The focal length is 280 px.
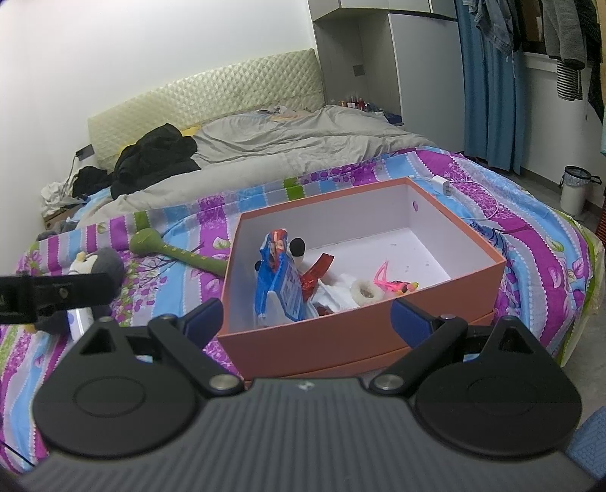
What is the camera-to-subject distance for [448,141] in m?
2.086

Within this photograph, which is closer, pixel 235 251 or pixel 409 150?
pixel 235 251

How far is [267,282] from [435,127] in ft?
6.983

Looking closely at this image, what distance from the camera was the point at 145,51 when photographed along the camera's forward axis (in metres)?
1.500

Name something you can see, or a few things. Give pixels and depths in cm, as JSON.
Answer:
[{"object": "pink plastic clip", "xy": [382, 279], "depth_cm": 46.3}]

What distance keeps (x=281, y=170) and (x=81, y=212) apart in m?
1.289

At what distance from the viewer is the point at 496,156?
1.855 meters

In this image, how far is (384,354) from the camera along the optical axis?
11.78 inches

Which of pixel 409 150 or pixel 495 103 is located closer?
pixel 409 150

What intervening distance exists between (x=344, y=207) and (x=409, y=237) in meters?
0.147

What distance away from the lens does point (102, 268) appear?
524 millimetres

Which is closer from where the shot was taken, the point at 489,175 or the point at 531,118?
the point at 489,175

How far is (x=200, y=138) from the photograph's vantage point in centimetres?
119.2

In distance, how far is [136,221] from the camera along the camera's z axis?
0.756 metres

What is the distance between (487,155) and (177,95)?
2.510 meters

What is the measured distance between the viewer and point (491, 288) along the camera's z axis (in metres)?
0.280

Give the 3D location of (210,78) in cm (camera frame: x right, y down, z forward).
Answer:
(-69.3, -113.2, 171.1)

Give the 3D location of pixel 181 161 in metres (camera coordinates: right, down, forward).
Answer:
(-0.539, -0.318, 1.099)
